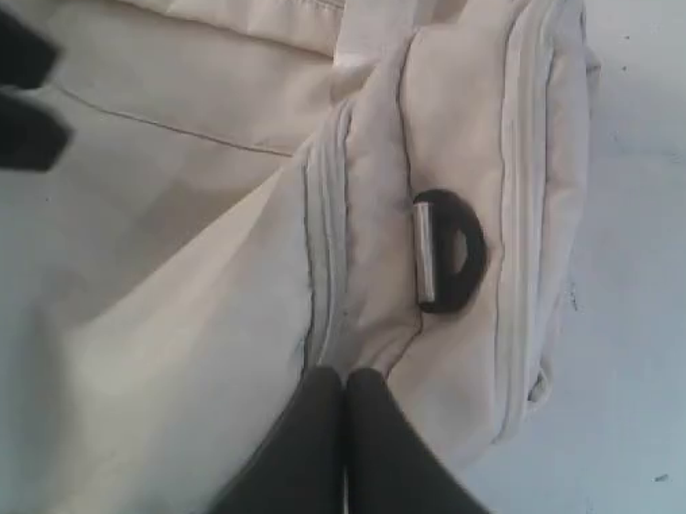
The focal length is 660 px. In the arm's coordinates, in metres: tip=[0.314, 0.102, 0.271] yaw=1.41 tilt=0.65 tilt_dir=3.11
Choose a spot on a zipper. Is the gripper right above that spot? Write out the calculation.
Zipper: at (521, 130)
Spot straight below the gripper: (374, 436)
Gap right in the picture ≈ 0.055 m
Gap up in the picture ≈ 0.103 m
Picture right, in the arm's axes = (cos(yaw), sin(yaw)) = (cos(1.41), sin(1.41)) = (0.160, 0.987)
Picture up, in the arm's axes = (-sin(yaw), cos(yaw)) = (-0.987, 0.160)
Move = gap right · picture right + gap up · picture up = 0.055 · (0.160, 0.987) + 0.103 · (-0.987, 0.160) = (-0.093, 0.071) m
Goal = tip + move = (0.314, 0.102) + (-0.093, 0.071) = (0.221, 0.173) m
Distance to move = √((-0.093)² + 0.071²) = 0.117 m
Lined up (within 0.02 m)? 0.117 ≥ 0.02, so no
